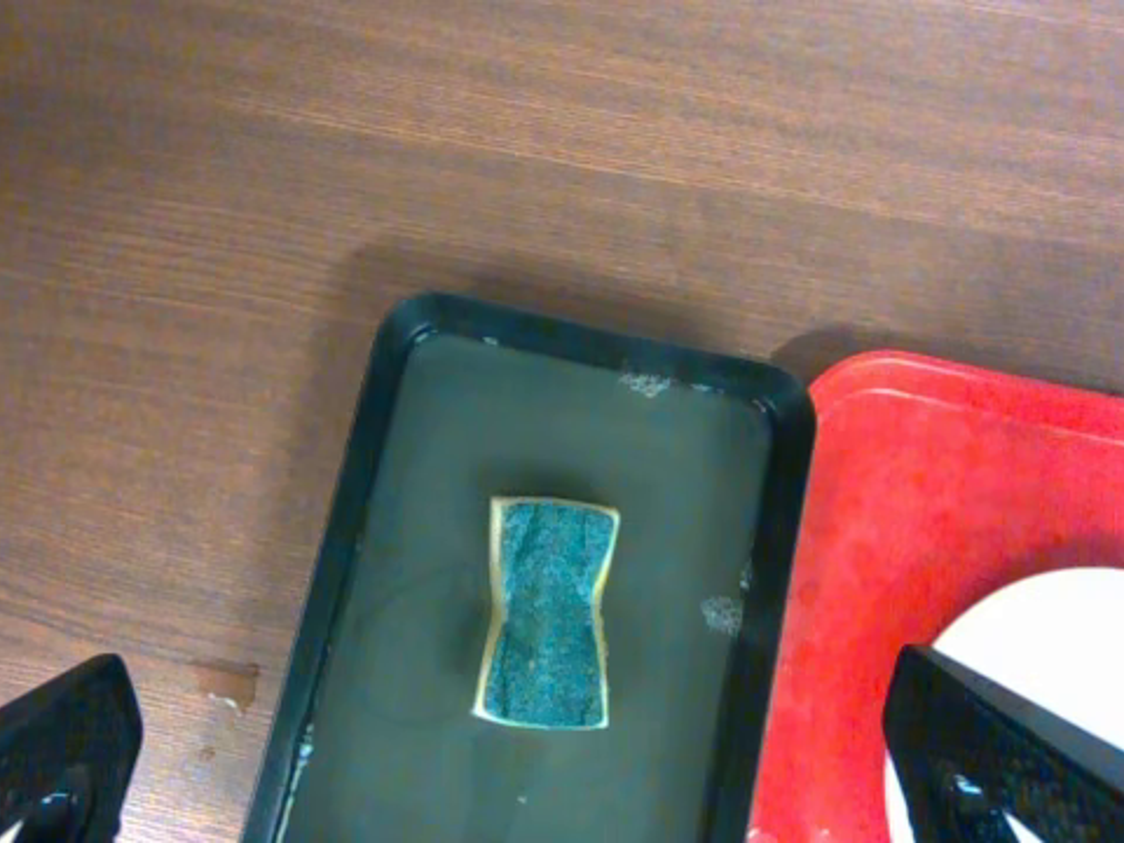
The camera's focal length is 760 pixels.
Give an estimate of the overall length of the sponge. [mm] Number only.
91

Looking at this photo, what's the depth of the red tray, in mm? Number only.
349

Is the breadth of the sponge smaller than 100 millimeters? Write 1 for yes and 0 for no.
1

